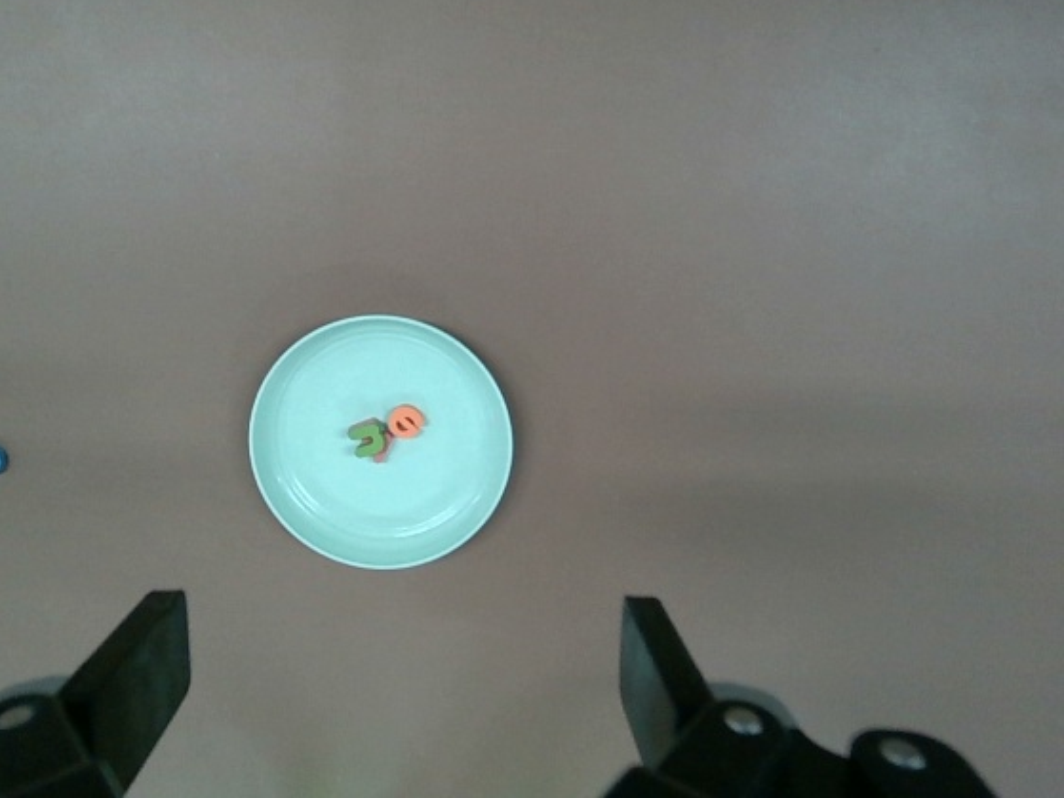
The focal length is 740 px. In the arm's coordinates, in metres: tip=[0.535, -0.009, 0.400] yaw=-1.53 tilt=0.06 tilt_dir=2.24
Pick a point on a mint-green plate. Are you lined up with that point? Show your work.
Mint-green plate: pixel (398, 513)
Going straight down, the gripper lands at: (464, 346)
Offset right in the picture ≈ -0.055 m
Offset up in the picture ≈ -0.137 m
Picture right, in the arm's axes = (cos(yaw), sin(yaw)) = (cos(-1.53), sin(-1.53)) = (0.041, -0.999)
Picture up, in the arm's axes = (-sin(yaw), cos(yaw)) = (0.999, 0.041)
Move = offset right × picture right + offset up × picture up = -0.055 × (0.041, -0.999) + (-0.137) × (0.999, 0.041) = (-0.139, 0.049) m
New position = tip + move = (0.535, -0.009) + (-0.139, 0.049) = (0.396, 0.040) m
Distance to move = √((-0.139)² + 0.049²) = 0.147 m
Lined up (within 0.02 m)? 0.147 ≥ 0.02, so no
